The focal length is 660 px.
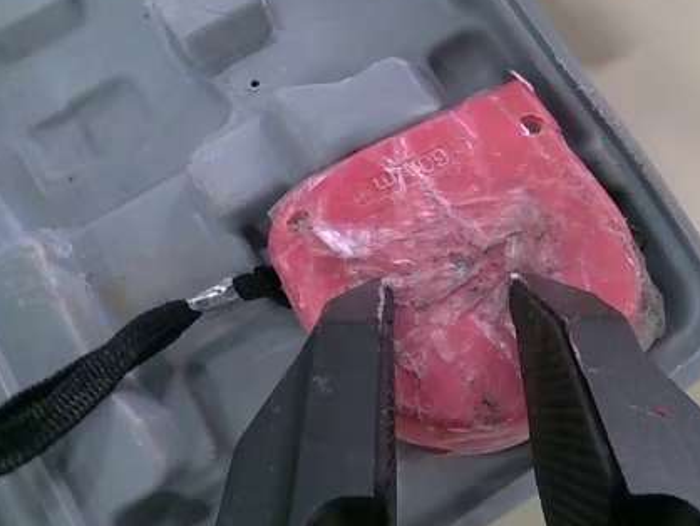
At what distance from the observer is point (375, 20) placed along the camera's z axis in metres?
0.128

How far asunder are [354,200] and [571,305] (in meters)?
0.041

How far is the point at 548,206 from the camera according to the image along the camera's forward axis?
0.104 m

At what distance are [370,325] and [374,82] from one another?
0.054 meters

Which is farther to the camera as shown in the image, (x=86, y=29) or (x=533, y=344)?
(x=86, y=29)

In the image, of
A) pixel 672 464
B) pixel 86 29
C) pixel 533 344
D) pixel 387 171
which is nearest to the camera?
pixel 672 464

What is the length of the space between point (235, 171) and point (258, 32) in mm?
30

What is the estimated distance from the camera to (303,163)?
4.68 inches

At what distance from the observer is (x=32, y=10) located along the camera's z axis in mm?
138

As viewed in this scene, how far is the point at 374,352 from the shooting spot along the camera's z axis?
0.076 metres

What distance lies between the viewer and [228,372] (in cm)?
12.3

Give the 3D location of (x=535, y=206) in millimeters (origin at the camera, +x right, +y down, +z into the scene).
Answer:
(30, -9, 104)

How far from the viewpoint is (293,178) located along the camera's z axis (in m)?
0.120

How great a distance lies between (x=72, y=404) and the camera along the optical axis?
11.0 centimetres

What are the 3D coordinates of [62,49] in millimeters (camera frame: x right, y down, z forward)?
(-59, -44, 138)

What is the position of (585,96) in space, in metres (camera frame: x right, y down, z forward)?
(0.042, -0.030, 0.113)

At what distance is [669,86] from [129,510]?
12.6 cm

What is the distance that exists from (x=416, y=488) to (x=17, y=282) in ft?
0.261

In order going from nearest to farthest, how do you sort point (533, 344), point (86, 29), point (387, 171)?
point (533, 344)
point (387, 171)
point (86, 29)

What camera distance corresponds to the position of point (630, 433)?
0.062 meters

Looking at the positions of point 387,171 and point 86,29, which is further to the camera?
point 86,29

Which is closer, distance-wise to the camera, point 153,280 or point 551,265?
point 551,265
